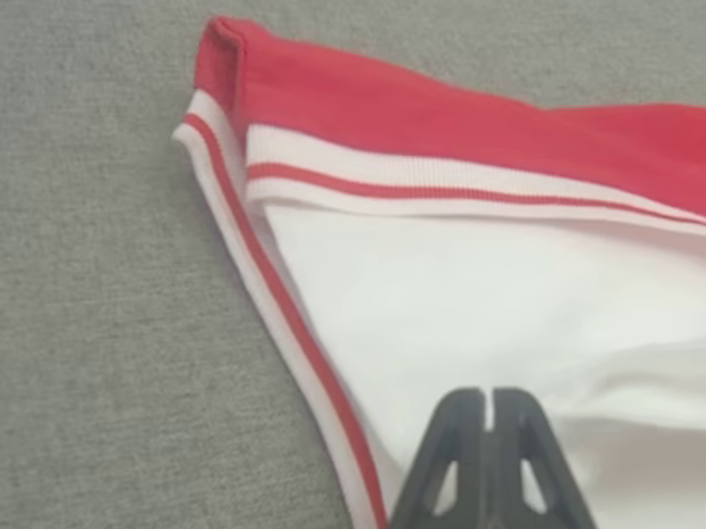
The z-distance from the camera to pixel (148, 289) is 176mm.
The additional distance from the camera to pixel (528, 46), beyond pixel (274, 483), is 127mm.
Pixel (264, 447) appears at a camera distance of 157mm.
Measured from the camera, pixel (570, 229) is 194mm away.
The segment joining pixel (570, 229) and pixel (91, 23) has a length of 139mm.
